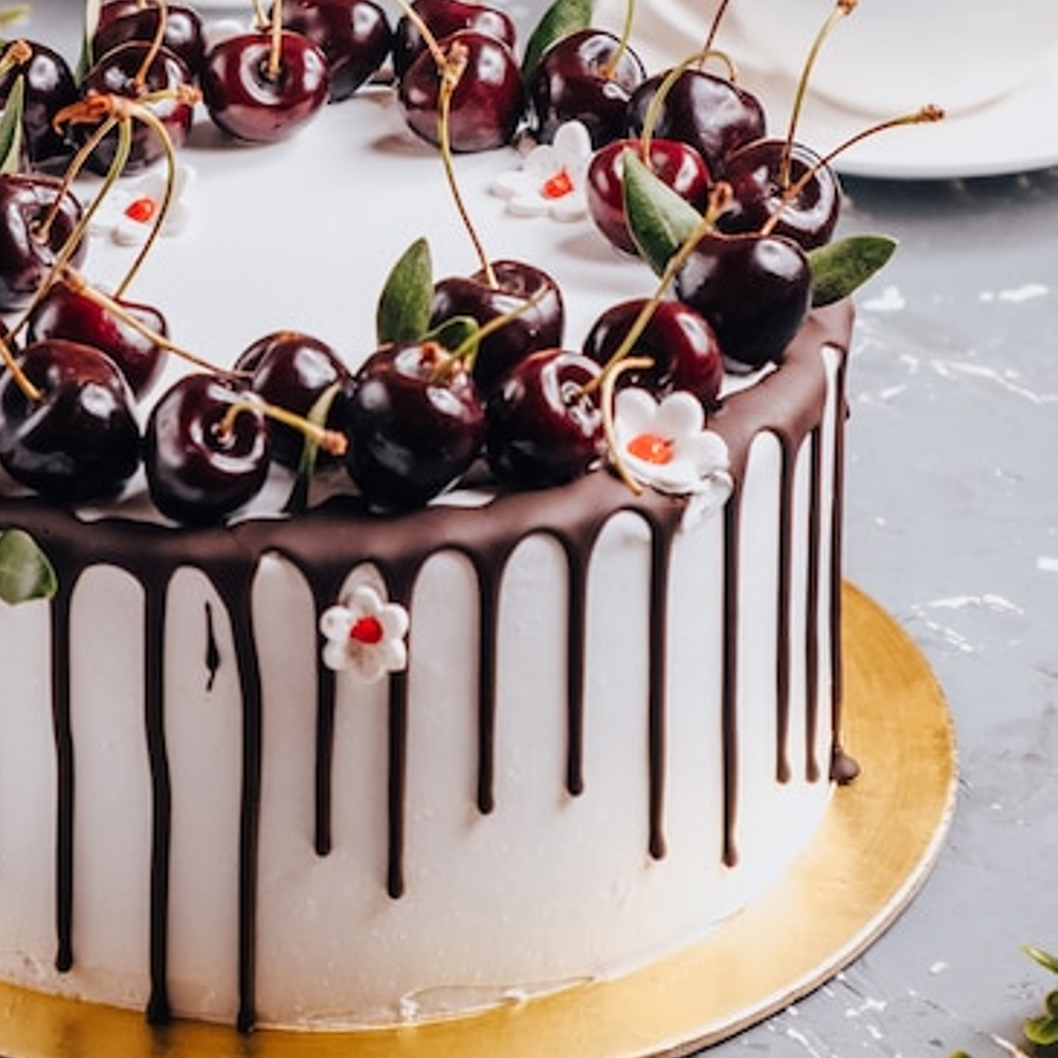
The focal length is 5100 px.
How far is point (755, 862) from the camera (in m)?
0.91
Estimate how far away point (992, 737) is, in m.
0.96
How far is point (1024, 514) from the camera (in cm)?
103.2
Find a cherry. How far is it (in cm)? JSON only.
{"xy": [65, 421], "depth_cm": 83.9}
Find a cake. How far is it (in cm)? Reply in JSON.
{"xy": [308, 618], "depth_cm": 84.9}
